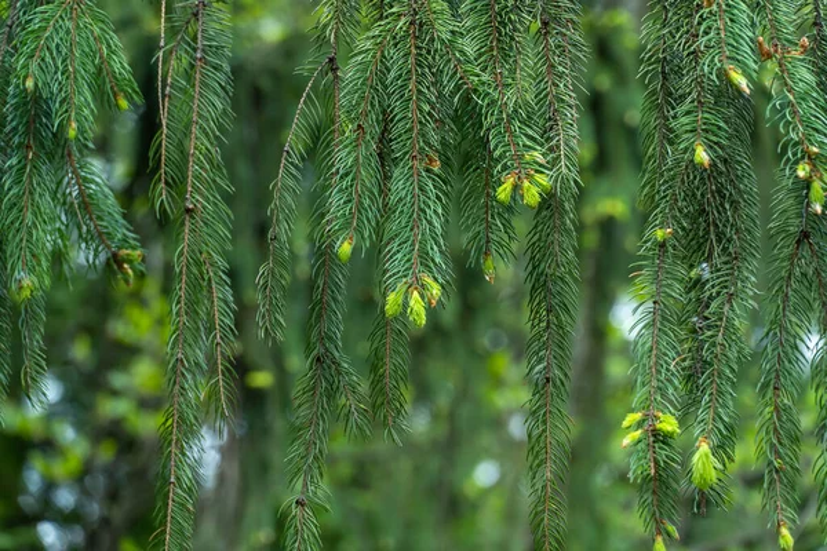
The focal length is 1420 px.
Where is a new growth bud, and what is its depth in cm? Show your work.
Position in the image: (703, 466)
Opposite edges: (702, 438), (705, 491)
Size in pixels = sqrt((705 - 702)**2 + (491 - 438)**2) = 53 px
Actual size ~ 2.4 cm
Depth = focal length * actual size / size in pixels = 1420 * 2.4 / 53 = 64.3 cm
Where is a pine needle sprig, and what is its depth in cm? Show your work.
Position in the image: (389, 331)
Opposite edges: (386, 116), (397, 444)
Size in pixels = sqrt((397 - 386)**2 + (444 - 116)**2) = 328 px
Actual size ~ 16.7 cm
Depth = focal length * actual size / size in pixels = 1420 * 16.7 / 328 = 72.3 cm
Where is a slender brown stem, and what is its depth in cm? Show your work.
Position in the image: (217, 338)
Opposite edges: (206, 254), (226, 418)
Size in pixels = sqrt((226 - 206)**2 + (418 - 254)**2) = 165 px
Actual size ~ 8.3 cm
Depth = focal length * actual size / size in pixels = 1420 * 8.3 / 165 = 71.4 cm
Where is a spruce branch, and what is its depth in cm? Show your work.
Position in the image: (284, 219)
Opposite edges: (262, 335), (328, 57)
Size in pixels = sqrt((328 - 262)**2 + (335 - 57)**2) = 286 px
Actual size ~ 14.5 cm
Depth = focal length * actual size / size in pixels = 1420 * 14.5 / 286 = 72.0 cm
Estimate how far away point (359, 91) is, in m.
0.695
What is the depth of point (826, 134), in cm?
65.3
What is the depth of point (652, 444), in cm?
65.7
